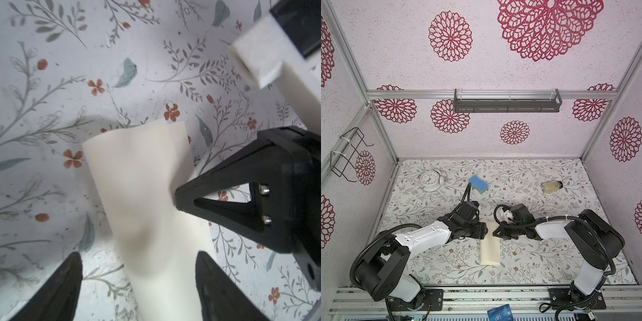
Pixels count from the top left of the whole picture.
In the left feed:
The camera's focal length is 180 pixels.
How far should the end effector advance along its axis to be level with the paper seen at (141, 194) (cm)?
about 6 cm

